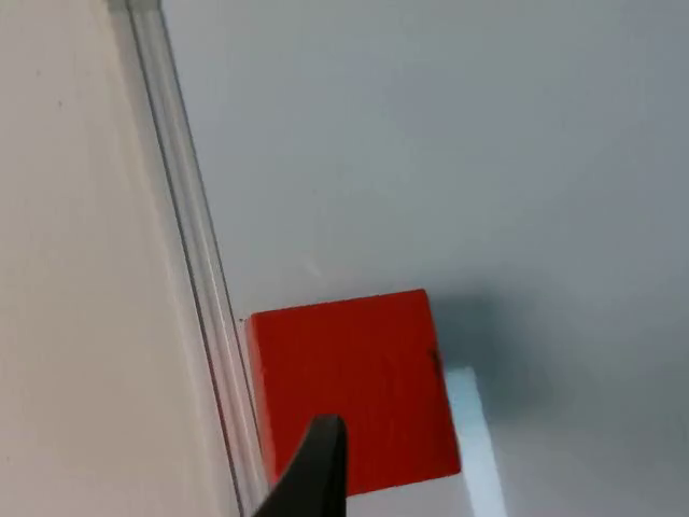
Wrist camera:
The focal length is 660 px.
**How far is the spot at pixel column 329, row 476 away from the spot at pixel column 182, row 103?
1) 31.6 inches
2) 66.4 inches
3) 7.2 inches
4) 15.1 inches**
3)

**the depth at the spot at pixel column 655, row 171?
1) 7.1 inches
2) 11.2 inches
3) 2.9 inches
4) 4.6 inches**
2)

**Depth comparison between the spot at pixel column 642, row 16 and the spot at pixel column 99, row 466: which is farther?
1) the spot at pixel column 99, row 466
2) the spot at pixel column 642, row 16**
2)

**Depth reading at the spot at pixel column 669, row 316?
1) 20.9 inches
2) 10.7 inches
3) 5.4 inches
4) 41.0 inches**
2)

